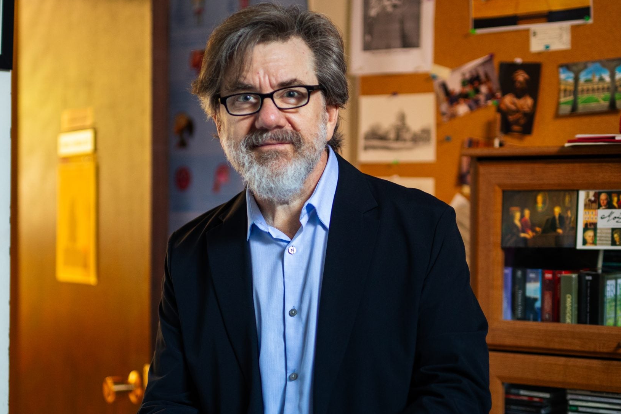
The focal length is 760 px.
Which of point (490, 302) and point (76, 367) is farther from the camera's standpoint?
point (76, 367)

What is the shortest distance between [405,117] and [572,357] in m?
0.96

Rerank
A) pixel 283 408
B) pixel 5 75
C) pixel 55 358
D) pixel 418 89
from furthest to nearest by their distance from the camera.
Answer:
pixel 55 358
pixel 418 89
pixel 5 75
pixel 283 408

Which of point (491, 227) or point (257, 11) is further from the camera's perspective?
point (491, 227)

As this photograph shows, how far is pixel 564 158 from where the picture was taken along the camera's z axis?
189 centimetres

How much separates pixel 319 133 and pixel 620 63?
1.15 metres

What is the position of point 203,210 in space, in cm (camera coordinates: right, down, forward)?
(-42, 1, 297)

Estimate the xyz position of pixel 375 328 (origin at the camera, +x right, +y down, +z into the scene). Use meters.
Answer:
(0.11, 0.20, 1.28)

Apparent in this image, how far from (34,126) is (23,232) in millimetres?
467

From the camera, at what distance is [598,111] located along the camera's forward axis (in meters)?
2.21

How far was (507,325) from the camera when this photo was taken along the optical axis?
194 cm

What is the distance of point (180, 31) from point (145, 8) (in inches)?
20.7

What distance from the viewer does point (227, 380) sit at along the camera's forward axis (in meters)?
1.31

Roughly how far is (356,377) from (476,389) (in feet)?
0.63

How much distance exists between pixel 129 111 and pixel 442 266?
1.57 m

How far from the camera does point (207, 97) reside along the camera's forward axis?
5.01ft

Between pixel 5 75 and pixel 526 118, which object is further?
pixel 526 118

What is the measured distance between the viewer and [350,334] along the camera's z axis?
50.0 inches

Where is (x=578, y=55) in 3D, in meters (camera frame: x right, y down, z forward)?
(0.77, -0.43, 2.23)

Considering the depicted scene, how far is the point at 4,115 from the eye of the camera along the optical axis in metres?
1.63

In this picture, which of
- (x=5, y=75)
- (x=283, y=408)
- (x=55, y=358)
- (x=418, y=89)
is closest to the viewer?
(x=283, y=408)

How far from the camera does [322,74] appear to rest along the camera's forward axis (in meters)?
1.46

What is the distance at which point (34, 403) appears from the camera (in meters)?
3.03
